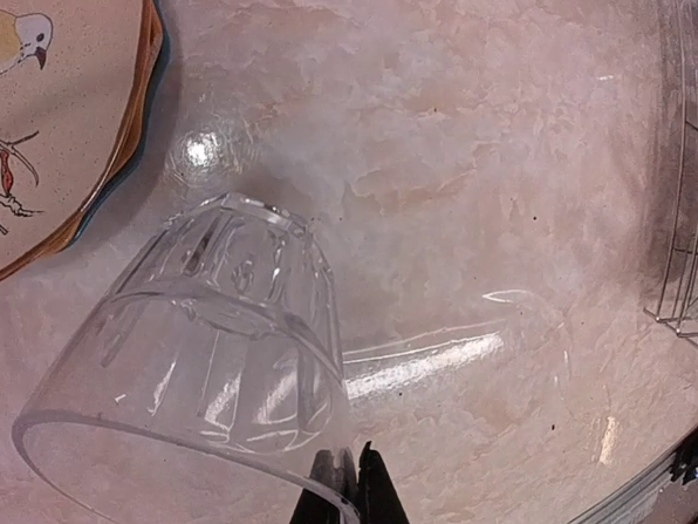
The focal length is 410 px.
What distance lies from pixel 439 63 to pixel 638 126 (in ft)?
0.634

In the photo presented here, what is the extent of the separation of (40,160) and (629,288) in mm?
401

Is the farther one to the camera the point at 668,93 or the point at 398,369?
the point at 668,93

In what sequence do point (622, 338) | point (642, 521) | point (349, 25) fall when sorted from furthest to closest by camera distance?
1. point (642, 521)
2. point (622, 338)
3. point (349, 25)

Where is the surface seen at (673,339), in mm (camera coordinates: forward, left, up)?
(338, -344, -81)

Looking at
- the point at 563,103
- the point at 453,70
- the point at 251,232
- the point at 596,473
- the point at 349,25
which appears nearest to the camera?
the point at 251,232

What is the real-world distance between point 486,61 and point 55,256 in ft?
0.886

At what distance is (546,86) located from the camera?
0.238 m

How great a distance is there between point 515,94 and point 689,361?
1.277 feet

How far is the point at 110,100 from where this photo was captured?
125 millimetres

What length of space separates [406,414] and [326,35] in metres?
0.231

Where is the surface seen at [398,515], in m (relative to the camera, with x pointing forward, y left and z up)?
(0.067, -0.009, -0.047)

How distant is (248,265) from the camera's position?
133 mm

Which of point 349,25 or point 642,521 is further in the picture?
point 642,521

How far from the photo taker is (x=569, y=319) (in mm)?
280

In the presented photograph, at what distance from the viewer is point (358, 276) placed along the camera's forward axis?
0.227 metres

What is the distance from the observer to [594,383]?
30.5 cm

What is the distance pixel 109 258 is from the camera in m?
0.189

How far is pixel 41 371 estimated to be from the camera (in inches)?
7.36

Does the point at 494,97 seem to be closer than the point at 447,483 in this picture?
Yes

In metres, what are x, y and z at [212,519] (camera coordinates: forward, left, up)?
(0.224, 0.088, -0.168)

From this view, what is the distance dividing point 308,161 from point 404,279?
0.280 ft

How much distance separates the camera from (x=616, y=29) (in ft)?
0.815
